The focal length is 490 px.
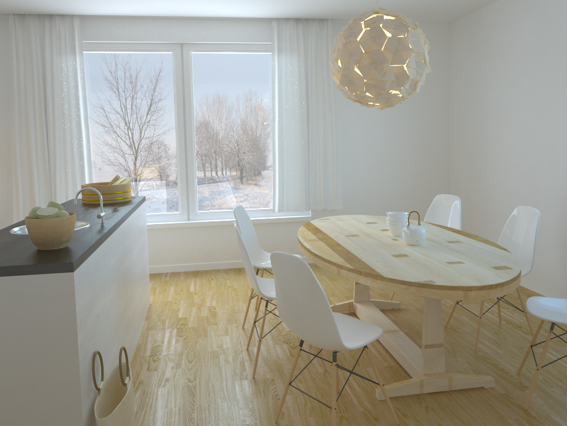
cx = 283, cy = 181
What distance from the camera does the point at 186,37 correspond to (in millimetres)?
5193

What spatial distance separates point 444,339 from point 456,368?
425mm

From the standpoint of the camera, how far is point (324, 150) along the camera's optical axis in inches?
214

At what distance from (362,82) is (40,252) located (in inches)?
78.0

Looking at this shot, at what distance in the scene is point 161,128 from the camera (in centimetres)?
531

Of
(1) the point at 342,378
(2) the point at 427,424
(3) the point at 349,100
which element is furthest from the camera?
(3) the point at 349,100

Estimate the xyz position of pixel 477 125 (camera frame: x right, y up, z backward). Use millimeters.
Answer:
(2056, 598, -5206)

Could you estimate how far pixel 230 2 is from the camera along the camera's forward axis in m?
4.61

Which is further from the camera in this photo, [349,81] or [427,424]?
[349,81]

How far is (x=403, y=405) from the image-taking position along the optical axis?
8.44 feet

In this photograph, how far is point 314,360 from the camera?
3.12m

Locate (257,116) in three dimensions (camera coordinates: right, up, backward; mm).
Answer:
(-293, 733, -5466)

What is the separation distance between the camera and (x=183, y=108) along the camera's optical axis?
17.6 ft

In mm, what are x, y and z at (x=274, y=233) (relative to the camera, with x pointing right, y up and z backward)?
(-96, -575, -5508)

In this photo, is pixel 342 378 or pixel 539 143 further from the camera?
pixel 539 143

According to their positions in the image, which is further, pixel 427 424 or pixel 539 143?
pixel 539 143

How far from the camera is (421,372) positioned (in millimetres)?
2717

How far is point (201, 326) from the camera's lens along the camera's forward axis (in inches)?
147

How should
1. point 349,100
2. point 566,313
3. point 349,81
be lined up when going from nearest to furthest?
1. point 566,313
2. point 349,81
3. point 349,100

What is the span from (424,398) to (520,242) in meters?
1.41

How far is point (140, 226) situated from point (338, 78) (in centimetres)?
191

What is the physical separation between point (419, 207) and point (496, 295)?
359 cm

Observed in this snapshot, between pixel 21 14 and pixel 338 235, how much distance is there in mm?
3910
